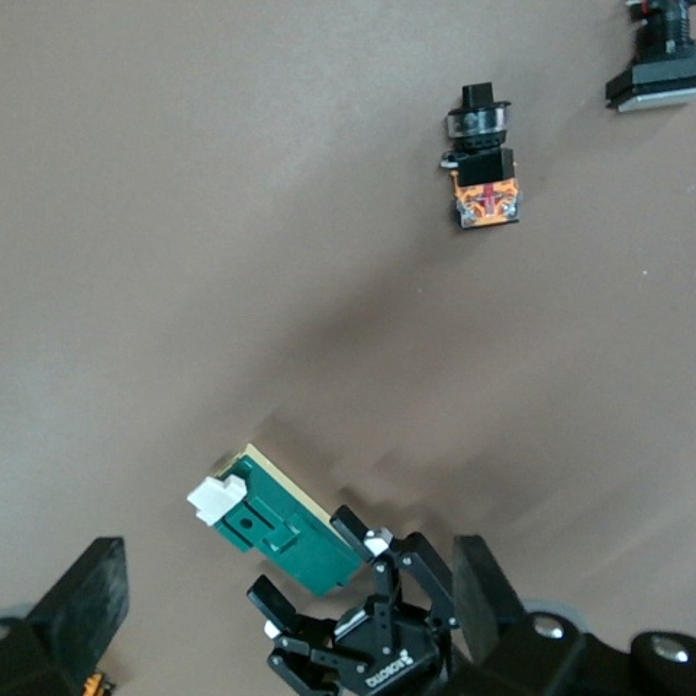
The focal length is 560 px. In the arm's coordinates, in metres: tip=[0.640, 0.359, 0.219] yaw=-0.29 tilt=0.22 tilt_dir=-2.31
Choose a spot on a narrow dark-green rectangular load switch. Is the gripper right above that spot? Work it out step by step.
Narrow dark-green rectangular load switch: at (257, 508)
Where the gripper would land: (340, 334)
Gap right in the image ~ -0.052 m
Gap up in the image ~ -0.108 m
Image right, in the arm's axes = (cos(yaw), sin(yaw)) = (cos(-0.29), sin(-0.29)) = (0.958, -0.286)
Image up, in the arm's axes = (-sin(yaw), cos(yaw)) = (0.286, 0.958)
Move = gap right * image right + gap up * image up = -0.052 * (0.958, -0.286) + (-0.108) * (0.286, 0.958) = (-0.081, -0.089) m
Goal = tip + move = (0.640, 0.359) + (-0.081, -0.089) = (0.559, 0.270) m
Distance to move = sqrt((-0.081)**2 + (-0.089)**2) = 0.120 m
Lined up (within 0.02 m)? 0.120 >= 0.02, so no
